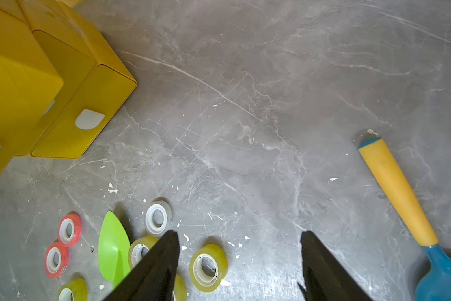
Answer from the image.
<question>Would it be false to say the yellow roll at (206, 282) is to the right of the bright green plastic trowel from the camera's view? Format: JSON</question>
<answer>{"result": "no"}</answer>
<question>To push the bright green plastic trowel out of the shot without it ever being centred, should the camera turn right or left? Format: JSON</question>
<answer>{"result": "right"}</answer>
